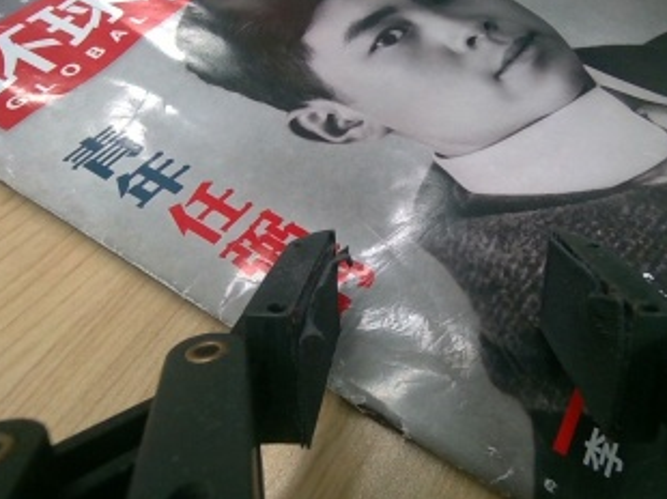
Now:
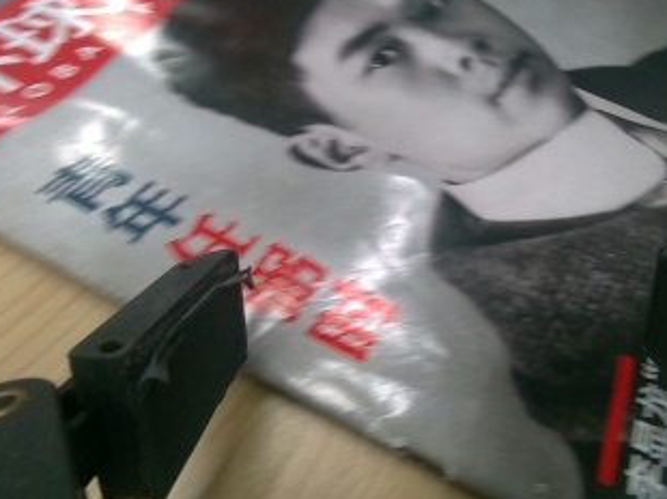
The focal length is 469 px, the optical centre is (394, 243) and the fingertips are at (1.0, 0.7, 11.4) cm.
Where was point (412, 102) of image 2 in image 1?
[413, 78]
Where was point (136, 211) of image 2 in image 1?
[145, 179]
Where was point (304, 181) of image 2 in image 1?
[299, 153]
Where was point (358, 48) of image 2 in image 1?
[365, 29]
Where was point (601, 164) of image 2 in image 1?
[601, 141]
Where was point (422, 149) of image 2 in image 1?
[418, 123]
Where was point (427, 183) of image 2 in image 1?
[418, 156]
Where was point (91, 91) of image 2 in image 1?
[117, 70]
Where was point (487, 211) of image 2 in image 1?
[476, 185]
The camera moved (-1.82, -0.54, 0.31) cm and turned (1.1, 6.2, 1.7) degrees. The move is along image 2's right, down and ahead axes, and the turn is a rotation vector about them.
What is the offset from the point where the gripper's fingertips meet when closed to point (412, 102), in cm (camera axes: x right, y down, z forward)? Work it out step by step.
In image 1: (413, 78)
Lens distortion: small
Corrected for the turn = (413, 78) rotated by (-1.1, -6.2, -1.7) degrees = (357, 88)
Disparity in x = 357 - 412 = -55 px
Pixels from centre = 357 - 394 = -37 px
Depth = (focal length × move right - pixels from centre × move ahead) / disparity = (469 × (-1.82) - (-37) × 0.31) / (-55) = (-853.58 - (-11.47)) / (-55) = -842.11 / (-55) = 15.3 cm
Right of the camera = (x - centre x) × depth / focal length = (412 - 394) × 15.3 / 469 = 0.6 cm
Down from the camera = (y - centre y) × depth / focal length = (102 - 243) × 15.3 / 469 = -4.6 cm
Offset = (right, down, depth) - fingertips = (0.6, -4.6, 15.3) - (1.0, 0.7, 11.4) = (-0.4, -5.3, 3.9) cm
Would the fingertips close on that exact spot? no
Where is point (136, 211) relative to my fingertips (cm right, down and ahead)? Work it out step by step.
In image 1: (145, 179)
Lens distortion: small
Corrected for the turn = (145, 179) rotated by (-1.1, -6.2, -1.7) degrees = (75, 193)
Disparity in x = 75 - 136 = -61 px
Pixels from centre = 75 - 394 = -319 px
Depth = (focal length × move right - pixels from centre × move ahead) / disparity = (469 × (-1.82) - (-319) × 0.31) / (-61) = (-853.58 - (-98.89)) / (-61) = -754.69 / (-61) = 12.4 cm
Right of the camera = (x - centre x) × depth / focal length = (136 - 394) × 12.4 / 469 = -6.8 cm
Down from the camera = (y - centre y) × depth / focal length = (211 - 243) × 12.4 / 469 = -0.8 cm
Offset = (right, down, depth) - fingertips = (-6.8, -0.8, 12.4) - (1.0, 0.7, 11.4) = (-7.8, -1.5, 1.0) cm
Would the fingertips close on that exact spot? no
